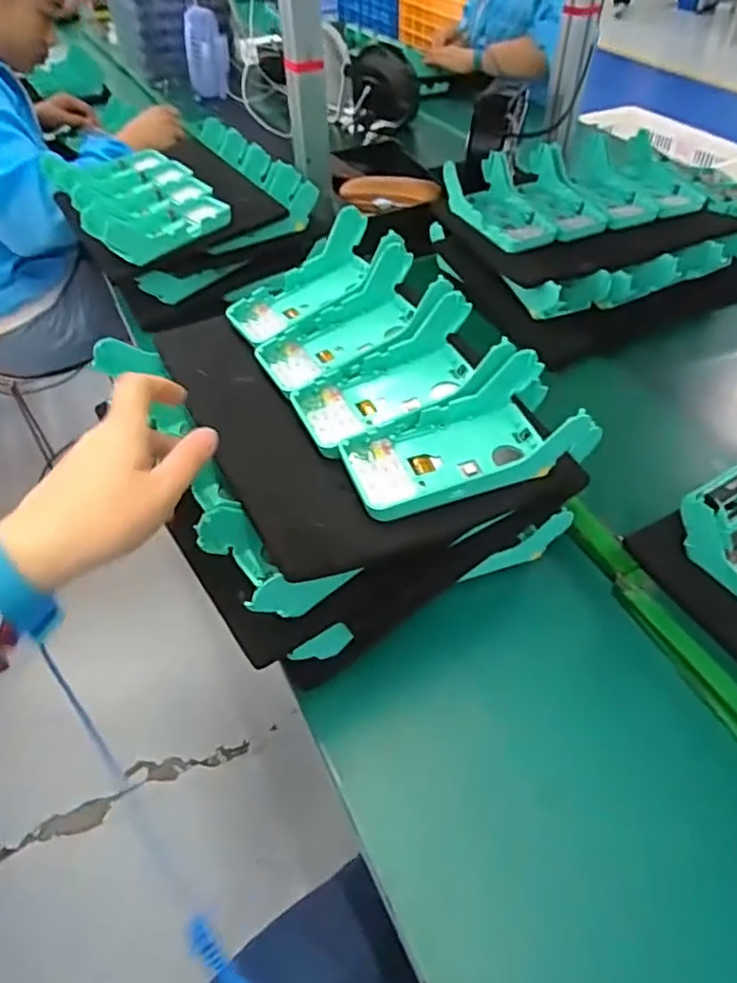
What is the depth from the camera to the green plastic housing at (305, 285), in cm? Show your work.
Edges: (237, 330), (367, 217)
Physical size parallel to the image plane ≈ 17.0 cm
Apparent size = √((367 - 237)² + (330 - 217)²) = 172 px
Focal length ≈ 610 px
Distance = focal length · physical size / apparent size = 610 · 17.0 / 172 = 60.3 cm
